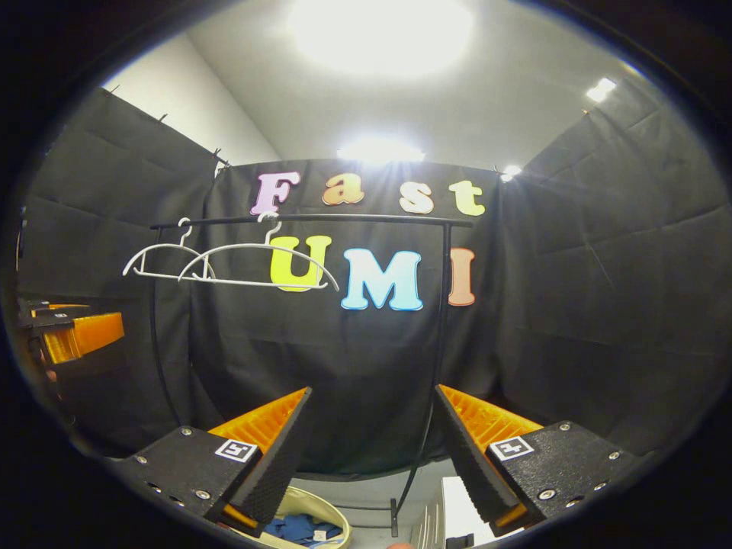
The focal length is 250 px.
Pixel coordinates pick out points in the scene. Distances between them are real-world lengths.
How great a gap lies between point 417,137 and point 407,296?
223.9 cm

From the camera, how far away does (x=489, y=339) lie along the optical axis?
1.019 metres

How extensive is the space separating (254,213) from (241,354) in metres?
0.831

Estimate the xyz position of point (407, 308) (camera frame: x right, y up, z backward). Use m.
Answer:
(0.180, -0.167, -1.041)

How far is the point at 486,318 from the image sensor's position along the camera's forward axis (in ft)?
3.457

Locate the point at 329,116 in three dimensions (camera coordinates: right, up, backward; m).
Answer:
(-0.387, 1.837, -1.994)

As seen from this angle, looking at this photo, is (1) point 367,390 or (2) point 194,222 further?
(1) point 367,390

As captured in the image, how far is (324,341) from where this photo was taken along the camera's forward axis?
1010 millimetres

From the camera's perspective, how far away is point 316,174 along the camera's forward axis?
1282 millimetres

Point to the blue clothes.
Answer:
(294, 528)

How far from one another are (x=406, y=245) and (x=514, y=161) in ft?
8.065

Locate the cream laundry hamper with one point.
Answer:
(322, 508)

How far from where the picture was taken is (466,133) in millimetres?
2024

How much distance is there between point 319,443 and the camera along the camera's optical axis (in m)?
0.890

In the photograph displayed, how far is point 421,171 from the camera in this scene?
4.221 ft

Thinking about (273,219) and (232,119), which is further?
(232,119)

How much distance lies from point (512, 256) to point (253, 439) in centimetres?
123.5

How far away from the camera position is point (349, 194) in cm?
123.4

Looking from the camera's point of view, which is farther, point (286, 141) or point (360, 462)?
point (286, 141)
